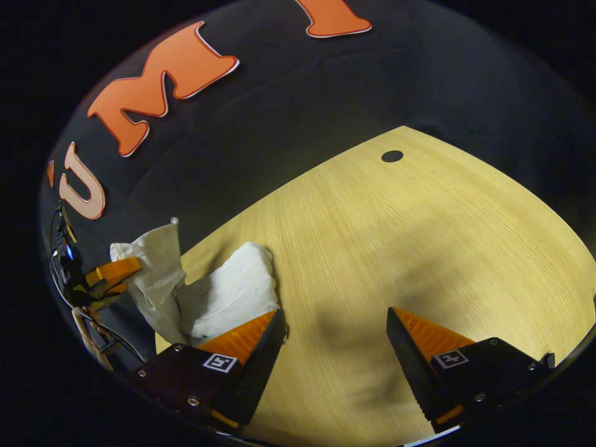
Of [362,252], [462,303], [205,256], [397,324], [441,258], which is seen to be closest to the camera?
[397,324]

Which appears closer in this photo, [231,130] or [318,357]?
[318,357]

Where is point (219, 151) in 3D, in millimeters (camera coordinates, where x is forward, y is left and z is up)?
(451, 207, 207)

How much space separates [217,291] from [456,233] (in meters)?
0.448

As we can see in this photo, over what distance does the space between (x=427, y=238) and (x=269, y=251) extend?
30.6cm

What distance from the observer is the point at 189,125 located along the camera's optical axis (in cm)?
36.7

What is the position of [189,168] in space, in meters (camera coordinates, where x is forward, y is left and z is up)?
(0.459, 0.297, 0.165)

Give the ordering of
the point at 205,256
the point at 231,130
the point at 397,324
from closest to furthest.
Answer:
the point at 397,324, the point at 231,130, the point at 205,256

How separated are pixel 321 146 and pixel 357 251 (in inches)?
14.33

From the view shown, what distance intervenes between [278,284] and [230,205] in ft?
1.193

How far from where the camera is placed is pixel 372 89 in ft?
1.286

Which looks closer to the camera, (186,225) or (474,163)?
(474,163)

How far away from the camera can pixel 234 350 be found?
0.279 ft

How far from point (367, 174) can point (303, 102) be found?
258 mm

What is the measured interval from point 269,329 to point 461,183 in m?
0.377

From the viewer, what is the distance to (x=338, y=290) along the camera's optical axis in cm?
27.3

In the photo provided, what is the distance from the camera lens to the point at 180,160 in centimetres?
42.9

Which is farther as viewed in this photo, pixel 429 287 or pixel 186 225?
pixel 186 225

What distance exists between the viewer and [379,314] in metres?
0.215

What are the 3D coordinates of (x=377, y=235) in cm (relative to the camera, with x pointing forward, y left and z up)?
(29.8, -12.7, -2.2)

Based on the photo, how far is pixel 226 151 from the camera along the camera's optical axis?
0.458m

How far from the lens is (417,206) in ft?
0.942

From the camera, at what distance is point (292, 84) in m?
0.359
